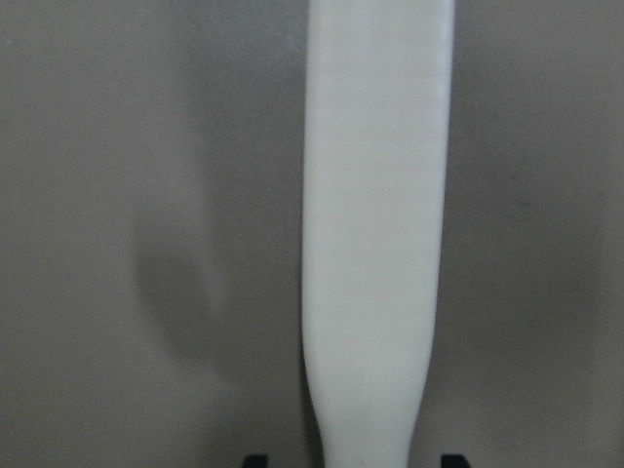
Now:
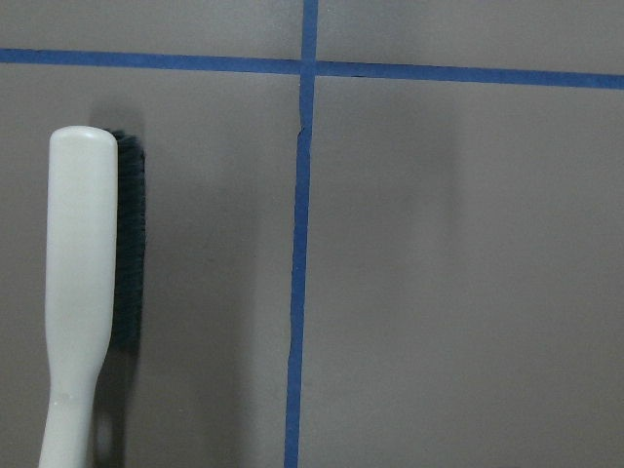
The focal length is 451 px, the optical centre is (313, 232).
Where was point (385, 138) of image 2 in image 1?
out of view
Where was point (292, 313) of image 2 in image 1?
out of view
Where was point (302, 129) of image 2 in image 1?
out of view
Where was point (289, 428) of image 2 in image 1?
out of view
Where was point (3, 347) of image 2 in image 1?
[156, 368]
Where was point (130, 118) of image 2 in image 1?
out of view
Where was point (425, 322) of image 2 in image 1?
out of view
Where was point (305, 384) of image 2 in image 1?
out of view
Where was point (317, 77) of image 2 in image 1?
out of view
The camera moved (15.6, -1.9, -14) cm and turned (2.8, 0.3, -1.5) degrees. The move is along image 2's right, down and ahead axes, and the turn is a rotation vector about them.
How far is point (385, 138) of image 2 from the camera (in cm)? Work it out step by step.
Match in image 1: out of view, so can't triangulate
Depth ≈ 31.9 cm
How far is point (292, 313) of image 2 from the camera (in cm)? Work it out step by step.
Match in image 1: out of view, so can't triangulate
Depth ≈ 32.4 cm
